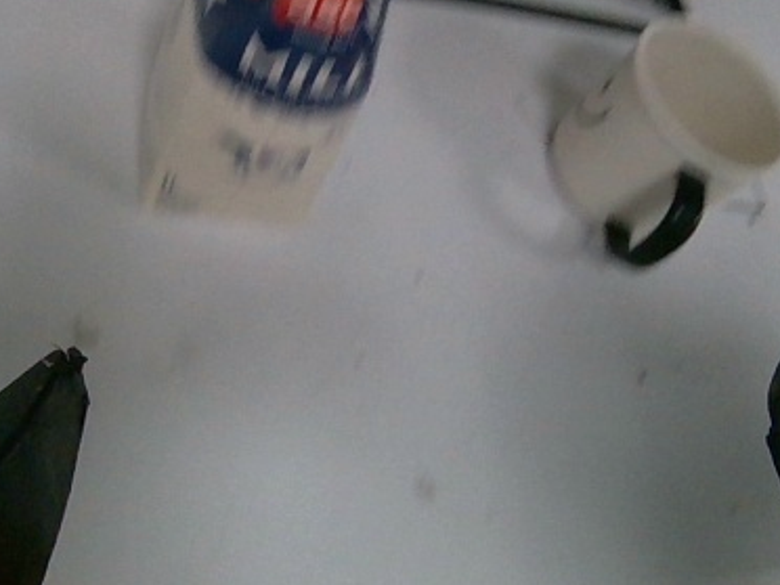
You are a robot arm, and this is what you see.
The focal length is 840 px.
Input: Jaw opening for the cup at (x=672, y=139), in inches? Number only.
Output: 3.1
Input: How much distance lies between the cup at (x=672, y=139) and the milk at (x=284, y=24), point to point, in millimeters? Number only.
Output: 218
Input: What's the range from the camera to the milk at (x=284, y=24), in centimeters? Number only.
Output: 24.3
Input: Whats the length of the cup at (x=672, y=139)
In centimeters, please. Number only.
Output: 11.9
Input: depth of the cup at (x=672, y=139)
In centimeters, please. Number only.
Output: 38.0
